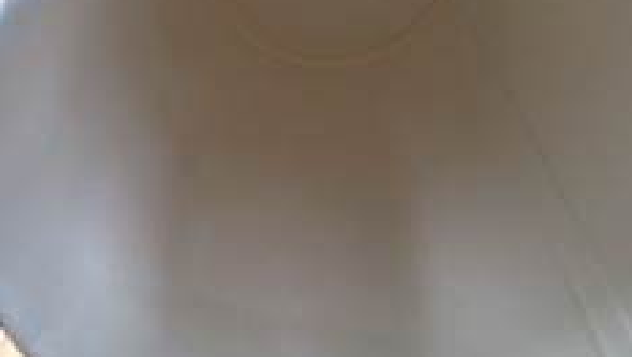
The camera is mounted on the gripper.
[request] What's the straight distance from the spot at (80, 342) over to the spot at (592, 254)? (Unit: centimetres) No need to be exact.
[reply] 7 cm or so.
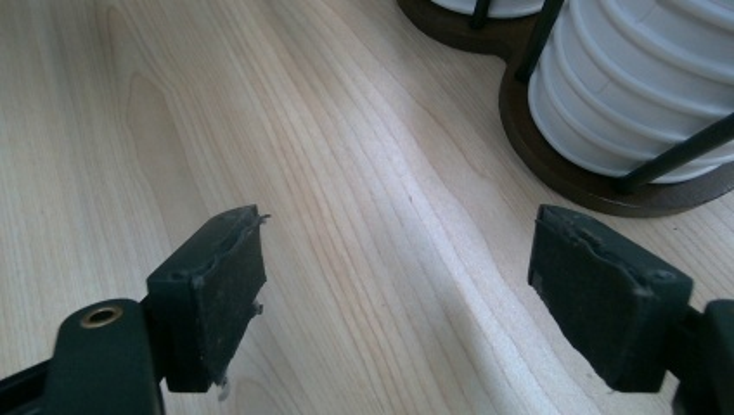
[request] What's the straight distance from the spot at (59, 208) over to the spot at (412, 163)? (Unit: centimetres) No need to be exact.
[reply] 17 cm or so.
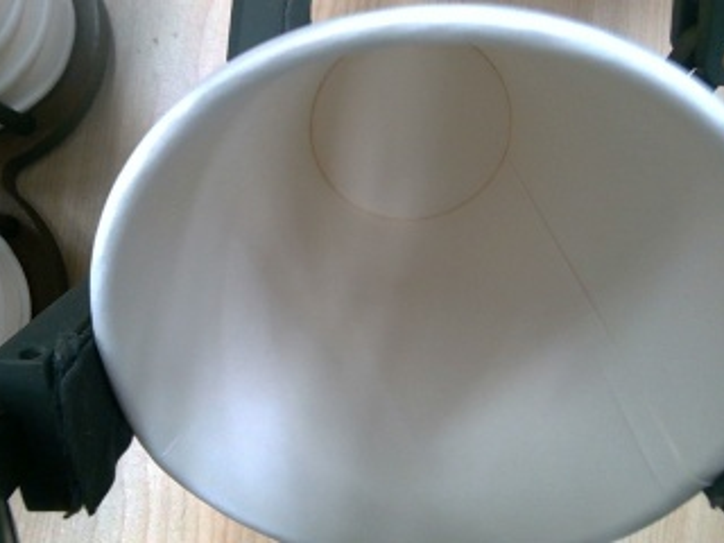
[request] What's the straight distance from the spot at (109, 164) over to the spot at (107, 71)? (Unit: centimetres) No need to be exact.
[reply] 4 cm or so.
